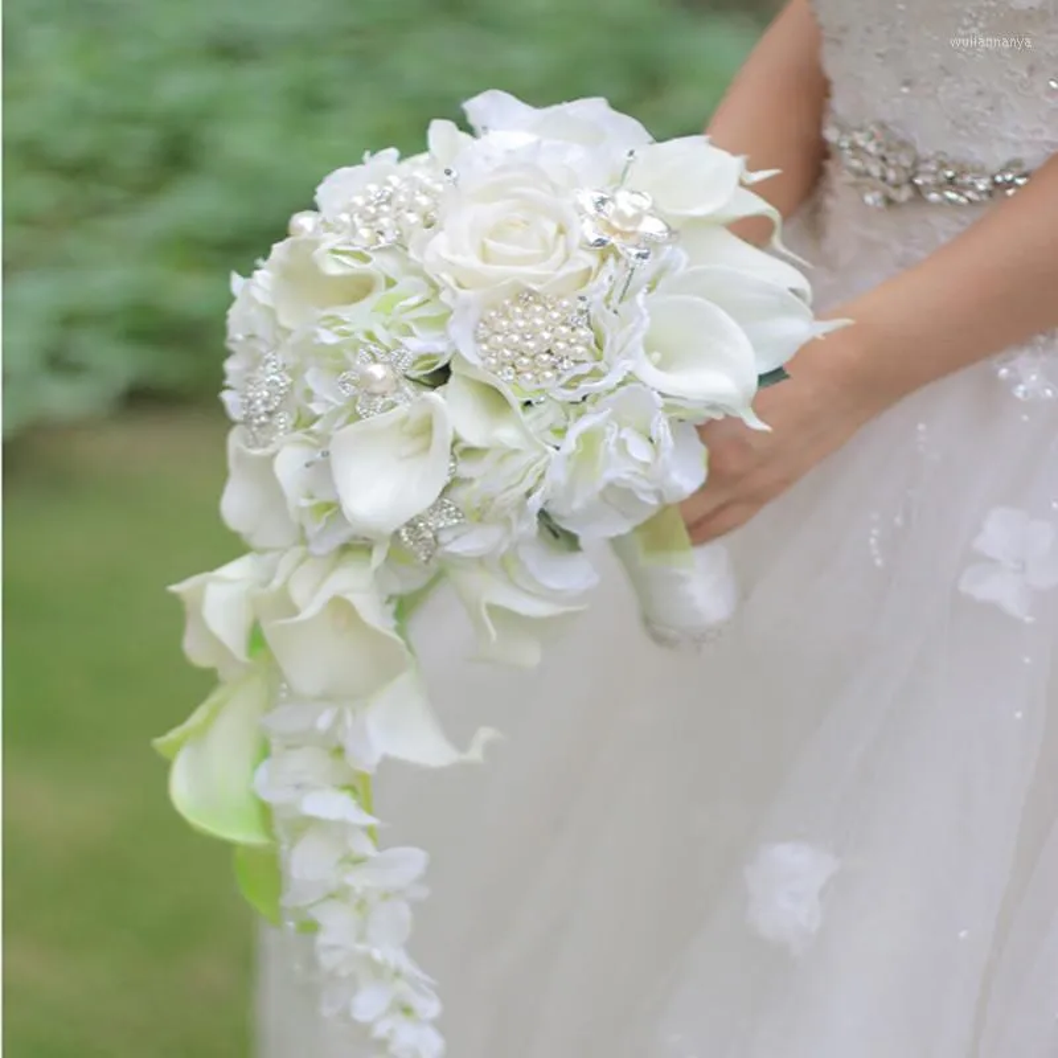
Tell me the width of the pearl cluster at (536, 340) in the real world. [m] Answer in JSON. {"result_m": 0.06}
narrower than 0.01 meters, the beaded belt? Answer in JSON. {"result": false}
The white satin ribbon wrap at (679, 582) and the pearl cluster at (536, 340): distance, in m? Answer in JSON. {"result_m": 0.19}
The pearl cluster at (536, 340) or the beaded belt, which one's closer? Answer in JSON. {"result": "pearl cluster"}
